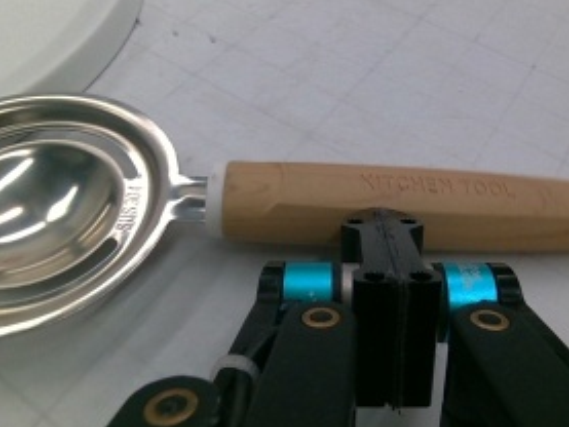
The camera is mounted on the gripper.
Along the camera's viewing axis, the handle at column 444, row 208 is 4.2 inches out.
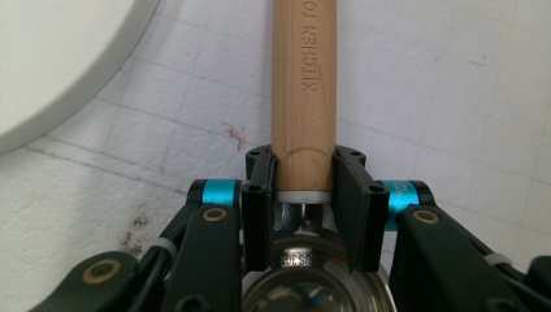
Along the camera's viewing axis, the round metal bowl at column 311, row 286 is 3.3 inches out.
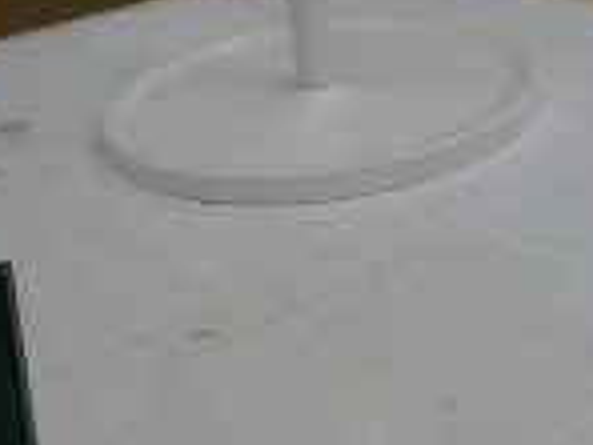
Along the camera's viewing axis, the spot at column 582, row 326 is 9.5 inches out.
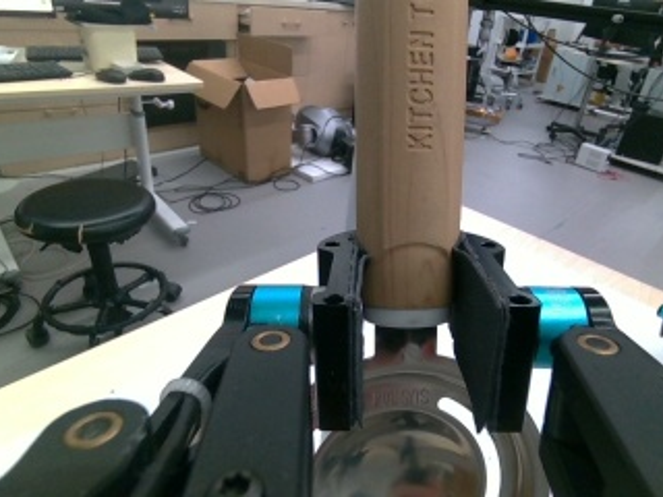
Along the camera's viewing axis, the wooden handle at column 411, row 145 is 3.6 inches out.
